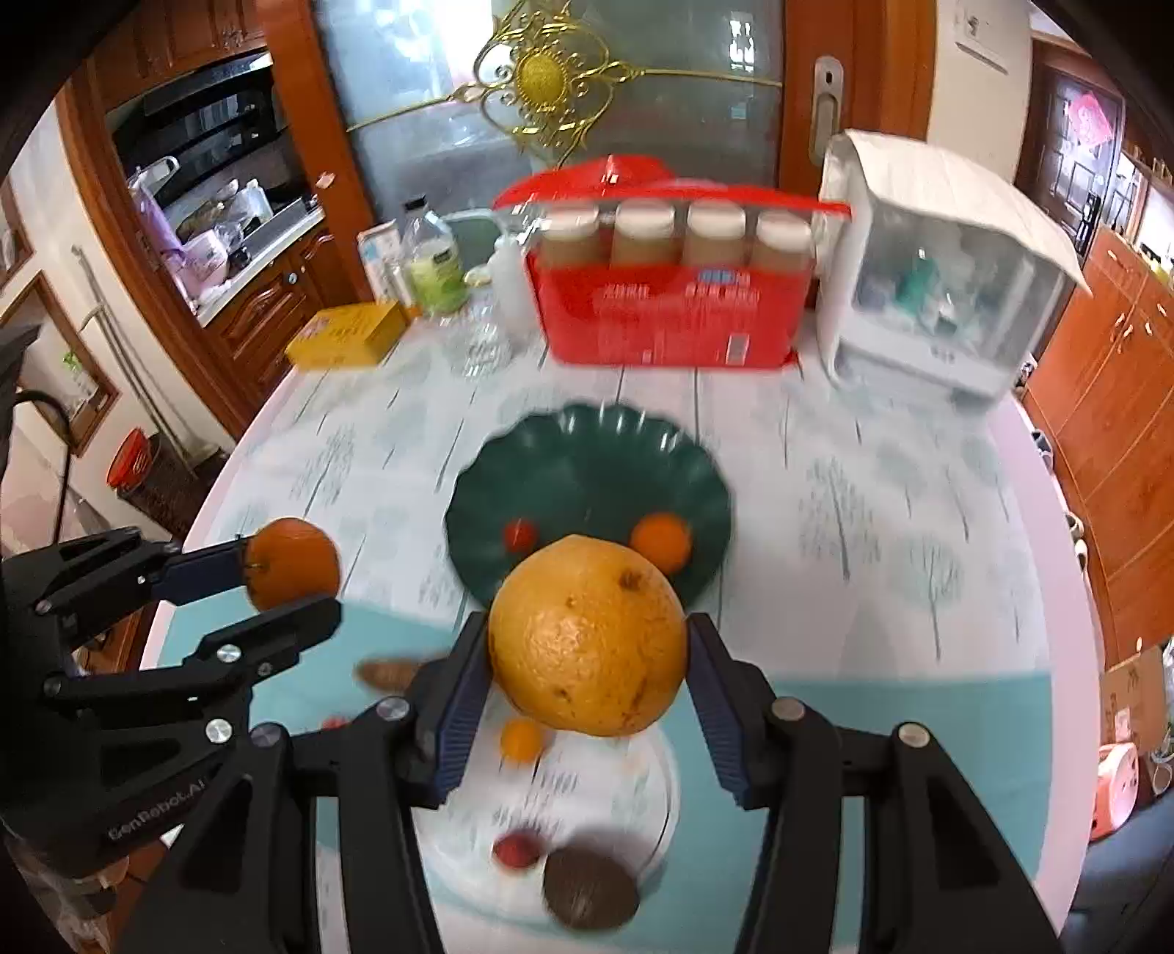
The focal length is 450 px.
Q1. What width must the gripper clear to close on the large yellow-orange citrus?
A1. 5.0 centimetres

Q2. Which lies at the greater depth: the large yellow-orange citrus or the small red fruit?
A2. the small red fruit

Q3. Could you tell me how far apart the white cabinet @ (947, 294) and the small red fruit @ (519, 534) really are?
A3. 49.1 centimetres

